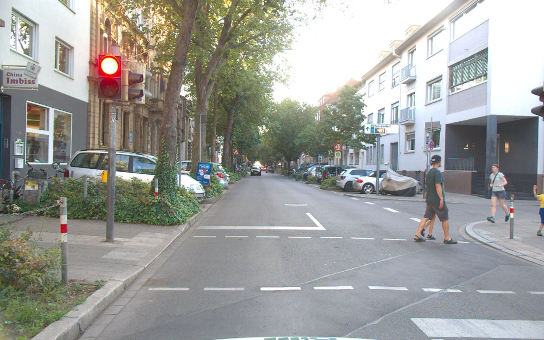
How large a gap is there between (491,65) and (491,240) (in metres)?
15.9

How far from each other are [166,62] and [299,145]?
140ft

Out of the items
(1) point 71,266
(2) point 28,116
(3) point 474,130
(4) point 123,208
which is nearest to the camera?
(1) point 71,266

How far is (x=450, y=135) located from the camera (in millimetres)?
28359

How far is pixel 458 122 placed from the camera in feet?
90.0

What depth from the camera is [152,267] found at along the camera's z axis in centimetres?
692

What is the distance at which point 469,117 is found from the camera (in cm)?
2532

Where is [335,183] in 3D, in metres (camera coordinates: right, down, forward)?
(4.07, 1.03, 31.27)

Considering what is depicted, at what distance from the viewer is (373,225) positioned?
11769 mm

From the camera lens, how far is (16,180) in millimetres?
10809

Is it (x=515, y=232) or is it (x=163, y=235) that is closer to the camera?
(x=163, y=235)

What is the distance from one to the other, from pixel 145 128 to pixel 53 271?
95.6ft

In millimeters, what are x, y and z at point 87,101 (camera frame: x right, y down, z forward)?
(-9116, -3040, 22125)

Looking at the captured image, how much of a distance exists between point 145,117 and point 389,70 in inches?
855

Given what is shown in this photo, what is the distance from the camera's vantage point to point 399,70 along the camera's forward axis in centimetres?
3785

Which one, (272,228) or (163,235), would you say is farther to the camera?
(272,228)

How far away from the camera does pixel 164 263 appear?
713 cm

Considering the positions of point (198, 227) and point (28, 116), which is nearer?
point (198, 227)

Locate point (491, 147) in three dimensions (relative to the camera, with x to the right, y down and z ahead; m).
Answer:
(10.80, -0.95, 22.97)

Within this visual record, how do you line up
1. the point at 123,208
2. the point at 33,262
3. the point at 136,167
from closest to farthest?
the point at 33,262, the point at 123,208, the point at 136,167

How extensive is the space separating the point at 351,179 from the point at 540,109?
19729mm

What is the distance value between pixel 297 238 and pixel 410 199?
13.5 meters

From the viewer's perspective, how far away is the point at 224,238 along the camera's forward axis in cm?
957
